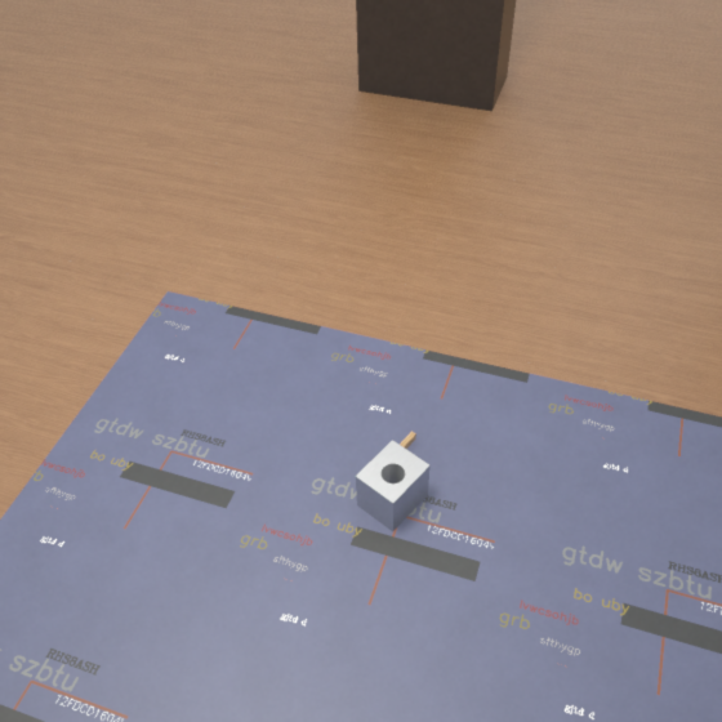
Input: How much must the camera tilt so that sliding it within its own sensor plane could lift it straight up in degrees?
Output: 48 degrees
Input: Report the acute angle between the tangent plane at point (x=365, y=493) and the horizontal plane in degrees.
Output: 90 degrees
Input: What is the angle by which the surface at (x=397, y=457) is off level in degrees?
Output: 1 degree
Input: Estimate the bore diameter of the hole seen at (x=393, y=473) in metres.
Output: 0.034 metres
